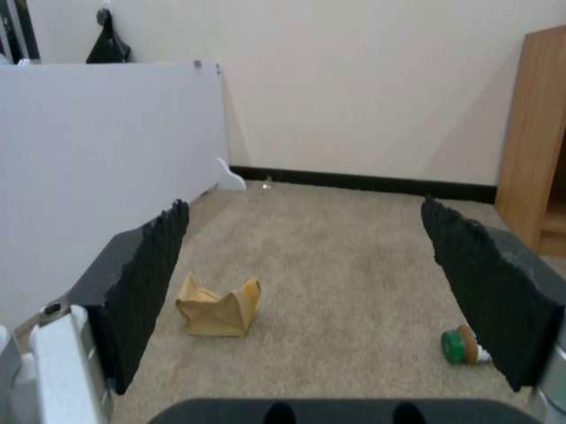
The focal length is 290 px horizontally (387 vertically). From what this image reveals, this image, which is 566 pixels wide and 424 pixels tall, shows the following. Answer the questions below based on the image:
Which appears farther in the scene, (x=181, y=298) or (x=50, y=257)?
(x=50, y=257)

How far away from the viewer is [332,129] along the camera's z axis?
117.6 cm

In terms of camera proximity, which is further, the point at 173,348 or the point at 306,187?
the point at 306,187

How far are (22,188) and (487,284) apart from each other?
0.788 meters

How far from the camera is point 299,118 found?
47.61 inches

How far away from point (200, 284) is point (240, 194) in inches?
20.67

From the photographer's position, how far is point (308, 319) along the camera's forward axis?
61.8 cm

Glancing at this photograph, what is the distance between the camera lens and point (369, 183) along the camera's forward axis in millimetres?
1180

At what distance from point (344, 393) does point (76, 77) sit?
78.2 centimetres

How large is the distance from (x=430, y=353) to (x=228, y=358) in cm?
37.6

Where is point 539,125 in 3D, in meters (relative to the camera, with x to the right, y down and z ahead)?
(0.684, -0.167, 0.768)

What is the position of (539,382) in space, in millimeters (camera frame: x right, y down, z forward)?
(68, 35, 76)

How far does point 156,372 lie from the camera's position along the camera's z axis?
52.2cm

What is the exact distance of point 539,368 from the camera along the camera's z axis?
7.5cm

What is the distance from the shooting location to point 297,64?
1151 millimetres

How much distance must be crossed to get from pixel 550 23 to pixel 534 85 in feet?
0.603

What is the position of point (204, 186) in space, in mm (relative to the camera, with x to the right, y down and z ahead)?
(-335, -70, 1204)

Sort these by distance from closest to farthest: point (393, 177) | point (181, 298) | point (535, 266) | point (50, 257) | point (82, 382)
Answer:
point (82, 382)
point (535, 266)
point (181, 298)
point (50, 257)
point (393, 177)

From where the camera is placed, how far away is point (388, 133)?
3.641 ft

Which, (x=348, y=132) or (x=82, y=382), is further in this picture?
(x=348, y=132)

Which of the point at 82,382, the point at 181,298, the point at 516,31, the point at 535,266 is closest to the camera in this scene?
the point at 82,382

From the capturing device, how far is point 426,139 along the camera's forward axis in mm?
1069

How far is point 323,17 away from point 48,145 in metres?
0.907
